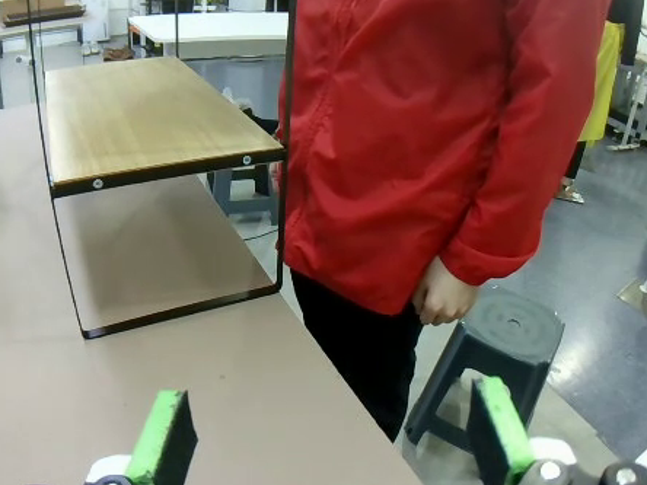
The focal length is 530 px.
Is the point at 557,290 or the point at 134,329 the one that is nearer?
the point at 134,329

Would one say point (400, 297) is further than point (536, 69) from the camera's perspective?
Yes

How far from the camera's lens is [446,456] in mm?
1325

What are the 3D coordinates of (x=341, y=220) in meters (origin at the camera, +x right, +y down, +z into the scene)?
(0.021, -0.025, 0.611)

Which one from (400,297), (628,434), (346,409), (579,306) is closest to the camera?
(346,409)

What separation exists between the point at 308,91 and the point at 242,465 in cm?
44.2

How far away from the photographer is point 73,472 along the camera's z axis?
343 millimetres

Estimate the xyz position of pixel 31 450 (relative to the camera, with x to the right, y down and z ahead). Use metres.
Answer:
(-0.231, 0.166, 0.354)

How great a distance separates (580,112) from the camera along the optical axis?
472mm

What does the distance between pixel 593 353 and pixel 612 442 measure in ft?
1.353

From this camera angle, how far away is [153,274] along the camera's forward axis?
570 mm

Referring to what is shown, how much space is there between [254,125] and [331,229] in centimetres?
17.4

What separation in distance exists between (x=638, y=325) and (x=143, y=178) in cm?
198.6

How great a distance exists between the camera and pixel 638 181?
2990 millimetres

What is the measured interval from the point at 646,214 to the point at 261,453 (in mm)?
2915

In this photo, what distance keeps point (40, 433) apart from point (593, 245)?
8.123ft

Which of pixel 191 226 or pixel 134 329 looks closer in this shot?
pixel 134 329

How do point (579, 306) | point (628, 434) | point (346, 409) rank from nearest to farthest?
point (346, 409), point (628, 434), point (579, 306)

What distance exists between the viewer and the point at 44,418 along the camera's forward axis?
0.385m

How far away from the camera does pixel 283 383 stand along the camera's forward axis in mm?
439

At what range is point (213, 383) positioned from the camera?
435mm

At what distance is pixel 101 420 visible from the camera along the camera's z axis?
1.280 ft

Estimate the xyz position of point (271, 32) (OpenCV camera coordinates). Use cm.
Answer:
(-15.8, -65.9, 157.3)
